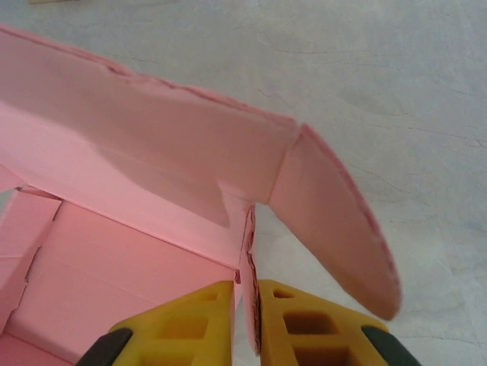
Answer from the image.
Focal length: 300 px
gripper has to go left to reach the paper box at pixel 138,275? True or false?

True

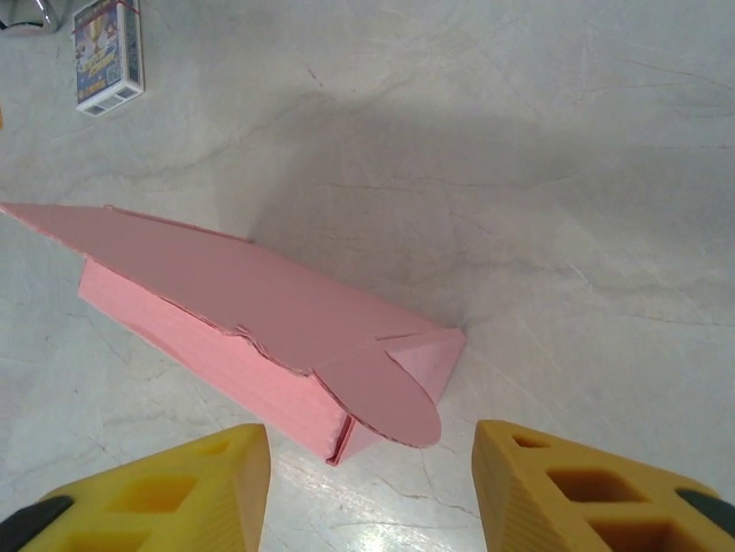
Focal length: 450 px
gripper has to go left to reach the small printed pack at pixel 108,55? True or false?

True

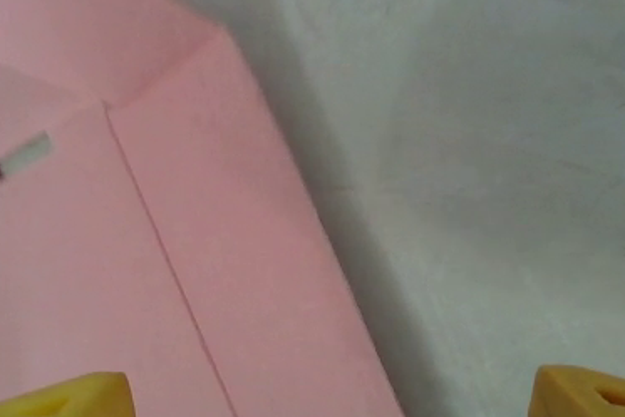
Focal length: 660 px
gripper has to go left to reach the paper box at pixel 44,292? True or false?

True

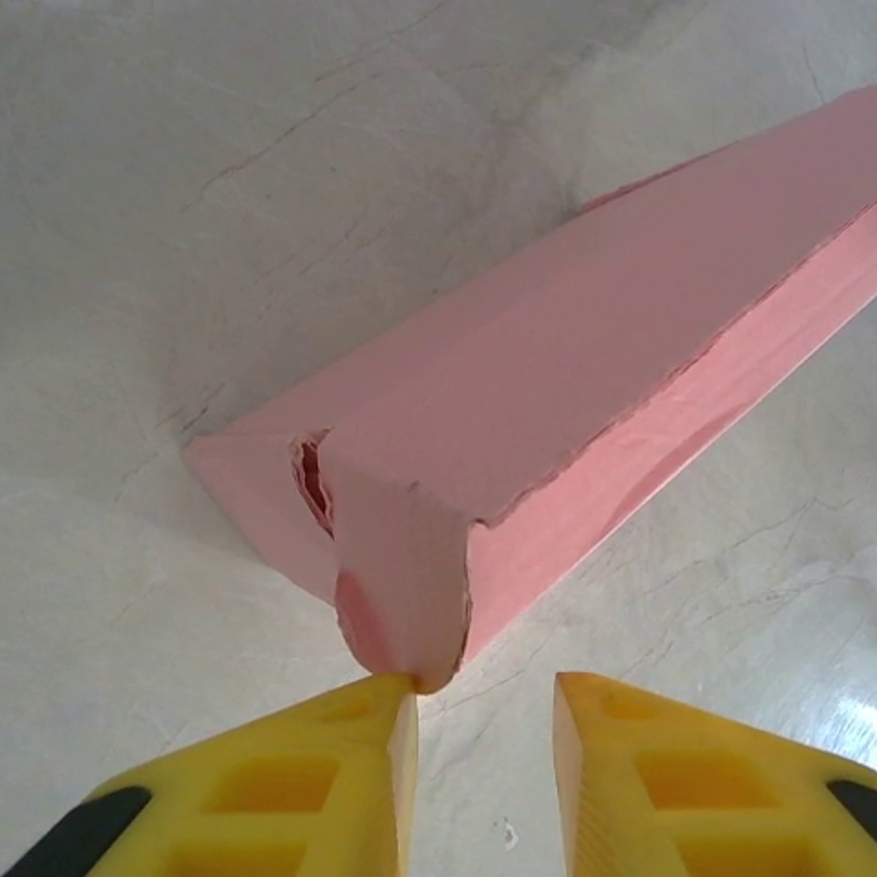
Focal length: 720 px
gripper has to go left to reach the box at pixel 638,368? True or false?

False

